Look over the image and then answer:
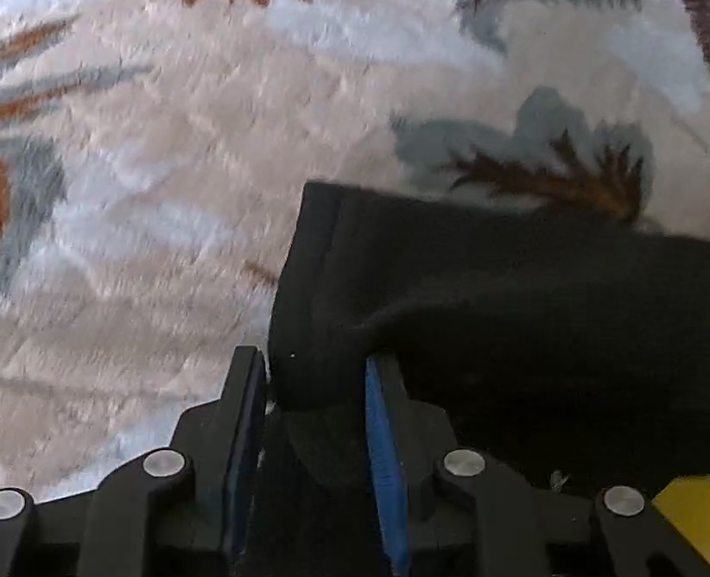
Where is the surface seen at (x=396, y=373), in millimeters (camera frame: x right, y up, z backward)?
(9, -18, -113)

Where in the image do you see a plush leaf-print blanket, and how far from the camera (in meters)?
(35, 176), 0.151 meters

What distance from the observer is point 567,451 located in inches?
5.81

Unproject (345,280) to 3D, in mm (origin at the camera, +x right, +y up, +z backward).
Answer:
(-2, 2, -139)

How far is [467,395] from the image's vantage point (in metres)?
0.14

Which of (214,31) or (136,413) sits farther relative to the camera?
(214,31)

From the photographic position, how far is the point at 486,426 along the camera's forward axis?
0.460 ft

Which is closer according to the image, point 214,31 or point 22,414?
point 22,414

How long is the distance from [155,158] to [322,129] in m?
0.06

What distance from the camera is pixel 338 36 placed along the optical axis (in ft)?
0.72

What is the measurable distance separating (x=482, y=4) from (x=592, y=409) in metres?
0.23

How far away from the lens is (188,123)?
178mm

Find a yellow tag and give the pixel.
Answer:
[705, 513]

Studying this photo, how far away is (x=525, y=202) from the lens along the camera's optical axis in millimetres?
207

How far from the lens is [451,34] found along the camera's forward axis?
0.24 m

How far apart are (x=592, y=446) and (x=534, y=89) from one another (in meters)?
0.17

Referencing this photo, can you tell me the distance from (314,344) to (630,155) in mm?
206

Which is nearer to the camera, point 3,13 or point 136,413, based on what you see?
point 136,413

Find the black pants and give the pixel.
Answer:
(597,324)

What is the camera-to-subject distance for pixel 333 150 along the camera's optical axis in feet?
0.62
